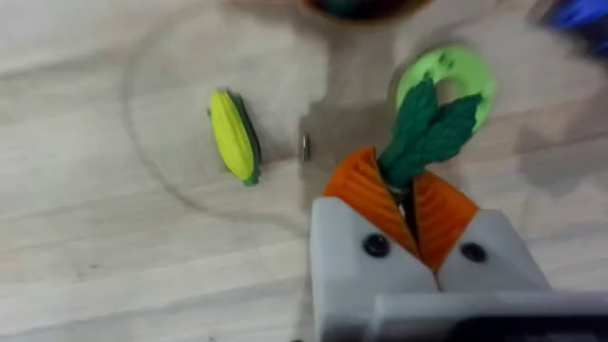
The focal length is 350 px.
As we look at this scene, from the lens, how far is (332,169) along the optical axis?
365 millimetres

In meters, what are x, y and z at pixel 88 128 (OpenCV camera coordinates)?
(-0.217, -0.047, 0.352)

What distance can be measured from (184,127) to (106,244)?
0.506 feet

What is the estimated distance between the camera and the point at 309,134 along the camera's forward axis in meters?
0.358

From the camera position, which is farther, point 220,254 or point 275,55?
point 220,254

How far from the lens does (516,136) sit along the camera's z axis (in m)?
0.363

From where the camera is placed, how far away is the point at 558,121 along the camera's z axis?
0.361m

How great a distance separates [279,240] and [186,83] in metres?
0.190

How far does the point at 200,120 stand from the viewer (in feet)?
1.159

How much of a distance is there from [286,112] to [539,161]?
27.3cm

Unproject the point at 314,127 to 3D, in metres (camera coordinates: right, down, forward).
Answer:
(0.014, -0.048, 0.357)

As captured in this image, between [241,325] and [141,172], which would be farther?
[241,325]

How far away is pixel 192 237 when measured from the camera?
1.227 ft

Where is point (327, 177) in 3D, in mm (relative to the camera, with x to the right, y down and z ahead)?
(27, 3, 367)

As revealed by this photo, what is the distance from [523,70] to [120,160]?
42.4 centimetres

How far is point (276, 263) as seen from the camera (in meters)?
0.381

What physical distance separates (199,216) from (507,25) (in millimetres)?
368

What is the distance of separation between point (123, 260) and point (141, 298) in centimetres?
4.7

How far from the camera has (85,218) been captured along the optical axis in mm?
369

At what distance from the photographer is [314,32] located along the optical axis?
33.9 cm
